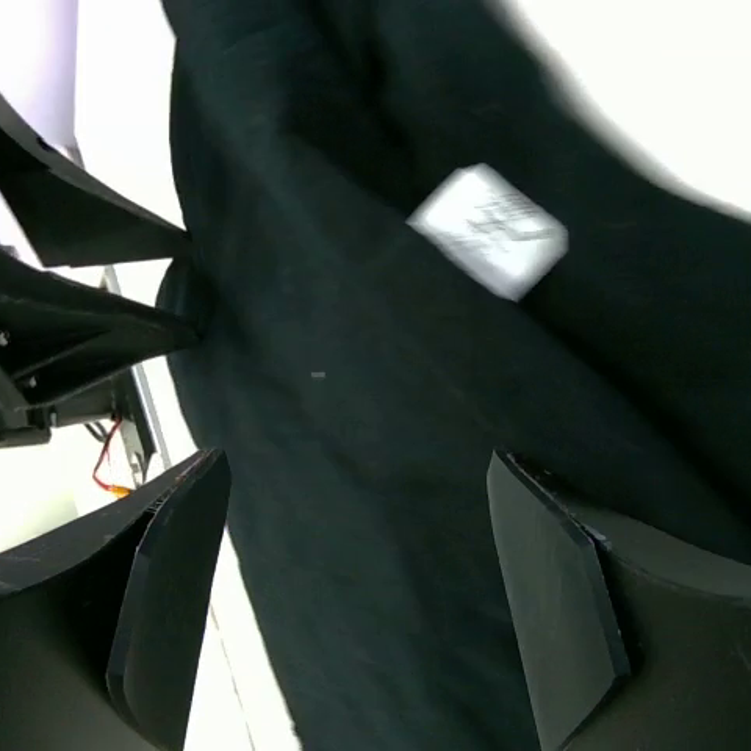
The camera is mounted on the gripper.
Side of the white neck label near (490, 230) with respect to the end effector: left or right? right
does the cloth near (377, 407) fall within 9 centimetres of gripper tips yes
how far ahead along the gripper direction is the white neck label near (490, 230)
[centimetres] approx. 4.7 centimetres
